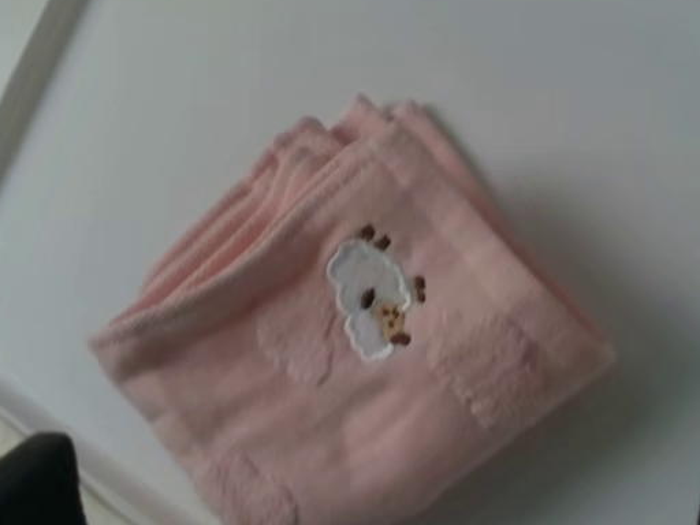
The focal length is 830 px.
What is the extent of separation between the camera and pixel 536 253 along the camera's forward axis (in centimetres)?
31.0

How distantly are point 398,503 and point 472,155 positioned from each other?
0.14 meters

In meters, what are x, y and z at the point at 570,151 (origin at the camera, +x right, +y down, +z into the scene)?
(0.082, -0.041, 0.307)

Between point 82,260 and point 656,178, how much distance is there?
0.25 meters

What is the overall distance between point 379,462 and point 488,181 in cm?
12.5

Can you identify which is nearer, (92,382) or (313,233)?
(313,233)

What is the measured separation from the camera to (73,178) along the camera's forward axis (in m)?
0.39

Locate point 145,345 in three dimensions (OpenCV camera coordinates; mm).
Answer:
(-66, 27, 273)

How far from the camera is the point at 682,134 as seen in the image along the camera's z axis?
0.963 feet

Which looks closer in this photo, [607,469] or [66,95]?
[607,469]

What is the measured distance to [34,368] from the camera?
37.9cm

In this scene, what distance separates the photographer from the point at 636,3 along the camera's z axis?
310 millimetres

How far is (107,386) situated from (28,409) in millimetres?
40

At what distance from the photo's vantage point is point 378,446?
24.9 centimetres

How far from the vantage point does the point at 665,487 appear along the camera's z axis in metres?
0.28

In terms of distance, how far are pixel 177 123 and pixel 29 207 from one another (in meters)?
0.08

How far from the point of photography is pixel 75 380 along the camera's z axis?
37.0 cm

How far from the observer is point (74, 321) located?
1.231 ft

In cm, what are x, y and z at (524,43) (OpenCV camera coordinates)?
(6.8, -8.5, 32.3)

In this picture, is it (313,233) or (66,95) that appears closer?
(313,233)

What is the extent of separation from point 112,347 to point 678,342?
0.19m
